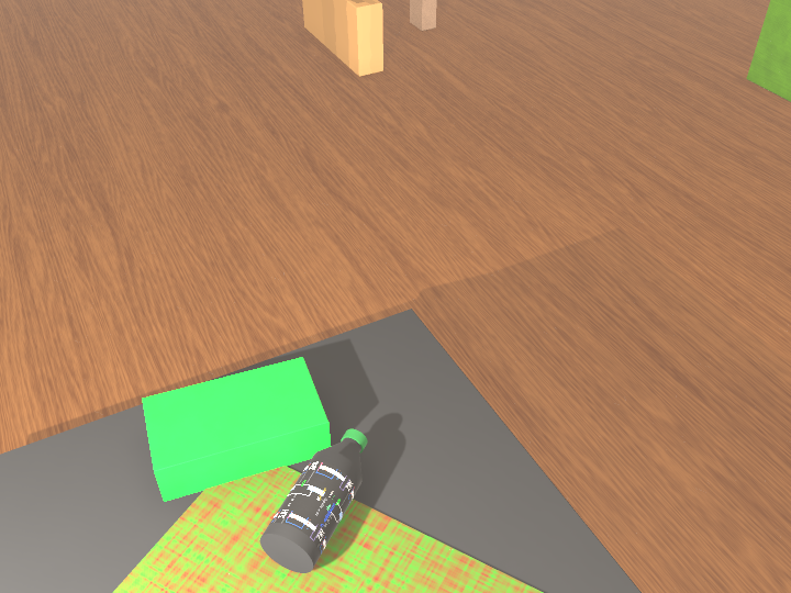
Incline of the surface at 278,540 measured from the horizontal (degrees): 89
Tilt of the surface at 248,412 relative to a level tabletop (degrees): 0
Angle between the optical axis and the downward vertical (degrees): 49
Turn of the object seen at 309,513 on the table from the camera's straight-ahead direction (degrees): 24
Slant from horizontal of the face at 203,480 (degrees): 90
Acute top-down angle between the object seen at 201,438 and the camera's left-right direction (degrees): 20
